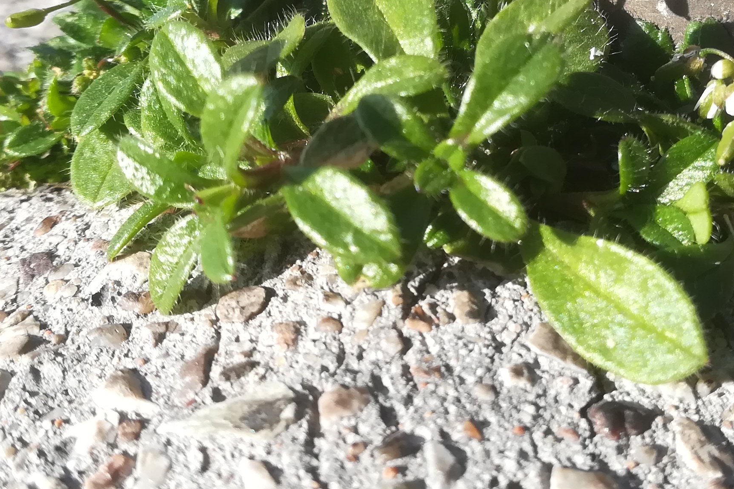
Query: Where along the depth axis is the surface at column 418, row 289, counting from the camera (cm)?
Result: 12.5 cm
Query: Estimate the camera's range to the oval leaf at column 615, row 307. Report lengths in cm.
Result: 11.6 cm
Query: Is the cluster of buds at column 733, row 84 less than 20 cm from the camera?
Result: yep
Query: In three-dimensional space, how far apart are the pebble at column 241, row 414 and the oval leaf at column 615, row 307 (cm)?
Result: 3.3 cm
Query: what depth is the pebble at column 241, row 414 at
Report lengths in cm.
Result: 11.4 cm
